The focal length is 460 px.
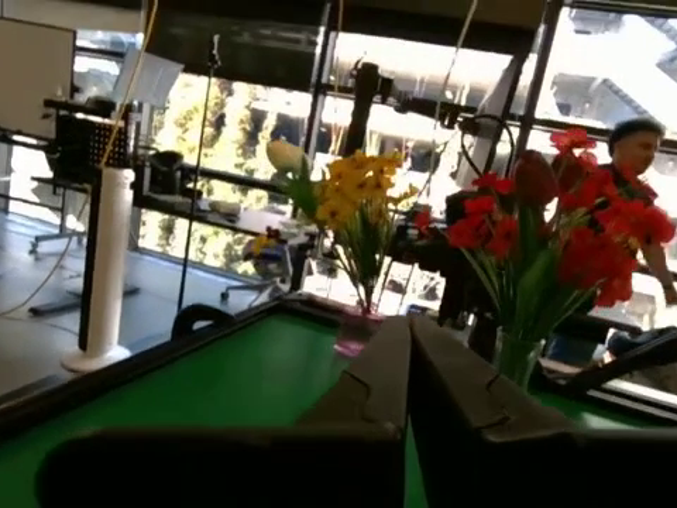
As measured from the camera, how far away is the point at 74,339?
7.641ft

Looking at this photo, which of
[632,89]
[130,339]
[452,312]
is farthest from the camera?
[632,89]

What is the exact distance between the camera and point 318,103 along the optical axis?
3487 mm

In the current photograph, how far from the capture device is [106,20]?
11.752ft

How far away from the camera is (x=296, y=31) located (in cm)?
346.0

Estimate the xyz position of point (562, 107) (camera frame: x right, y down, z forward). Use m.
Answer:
(1.525, -0.995, 3.021)

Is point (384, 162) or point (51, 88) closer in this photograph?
point (384, 162)

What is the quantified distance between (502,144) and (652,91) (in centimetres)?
260.4

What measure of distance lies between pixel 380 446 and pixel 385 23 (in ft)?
12.392

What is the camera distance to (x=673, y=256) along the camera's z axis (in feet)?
9.560

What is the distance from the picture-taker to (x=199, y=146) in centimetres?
377.7

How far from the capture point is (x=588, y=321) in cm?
95.5

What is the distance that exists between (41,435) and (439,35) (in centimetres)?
350.8

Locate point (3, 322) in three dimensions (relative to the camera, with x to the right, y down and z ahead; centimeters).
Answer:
(-166.8, 34.2, 236.2)

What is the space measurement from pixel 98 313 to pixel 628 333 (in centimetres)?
205.1

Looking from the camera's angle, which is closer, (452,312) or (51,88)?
(452,312)

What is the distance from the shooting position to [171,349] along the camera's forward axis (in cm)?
55.6

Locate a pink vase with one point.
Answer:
[360,335]
